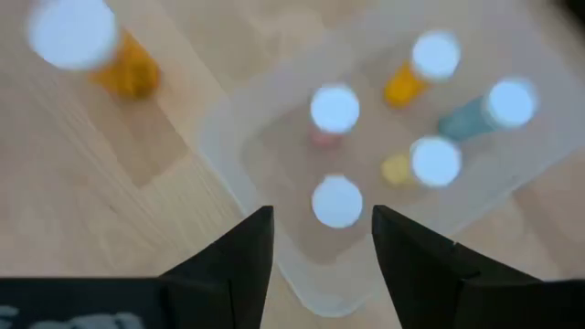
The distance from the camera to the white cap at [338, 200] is 0.152m.
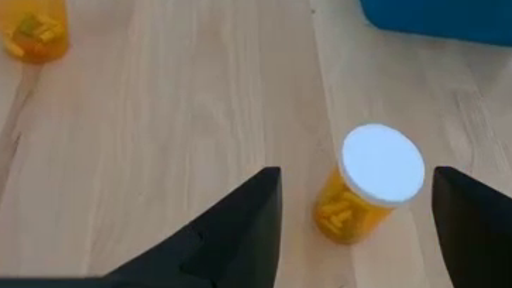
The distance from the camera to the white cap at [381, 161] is 0.230m.
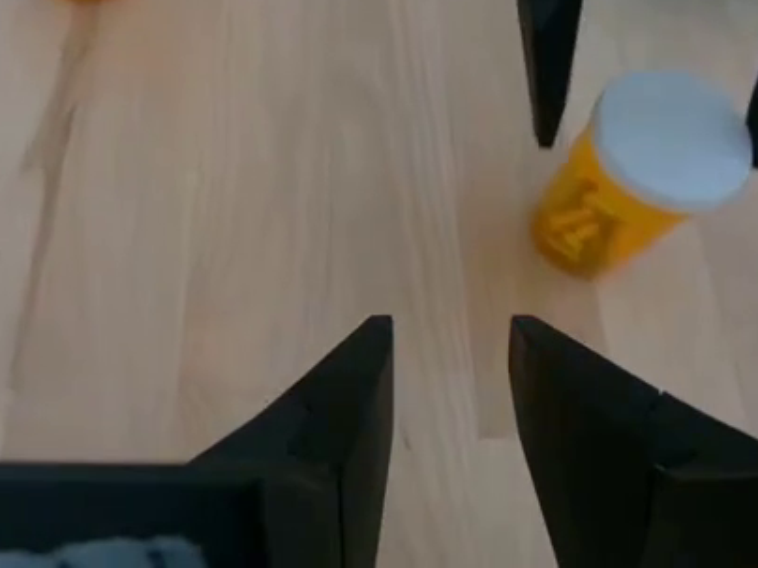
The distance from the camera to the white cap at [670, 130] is 0.166m.
